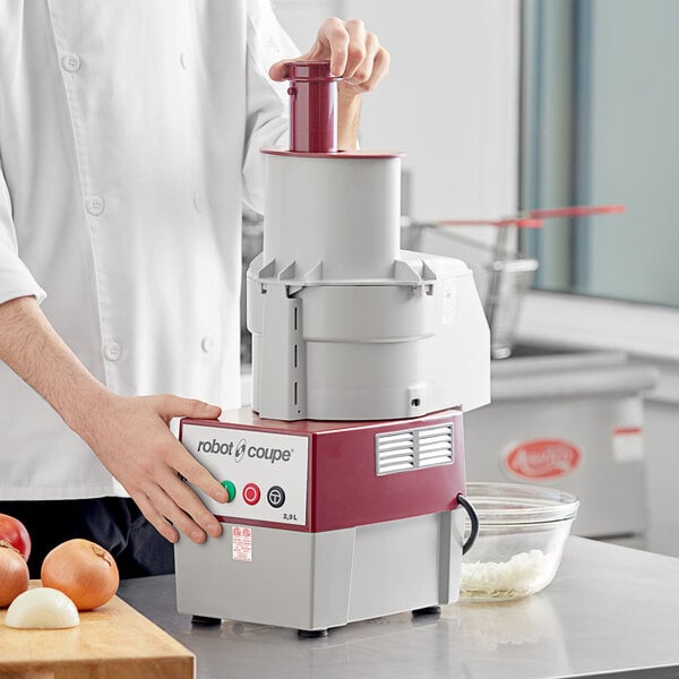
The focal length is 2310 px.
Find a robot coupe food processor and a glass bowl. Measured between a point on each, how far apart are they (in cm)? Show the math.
Robot coupe food processor: at (338, 401), depth ≈ 219.0 cm
Glass bowl: at (515, 540), depth ≈ 235.6 cm
Difference across the image ≈ 23.2 cm
Depth difference = 235.6 - 219.0 = 16.6 cm
Distance = √(difference across the image² + depth difference²) = √(23.2² + 16.6²) = 28.5 cm
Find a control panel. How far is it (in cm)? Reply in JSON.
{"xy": [252, 471], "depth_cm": 217.2}
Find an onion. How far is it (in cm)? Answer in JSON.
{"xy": [82, 573], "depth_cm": 214.9}
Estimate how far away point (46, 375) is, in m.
2.272
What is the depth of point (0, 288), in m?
2.255
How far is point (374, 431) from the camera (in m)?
2.179
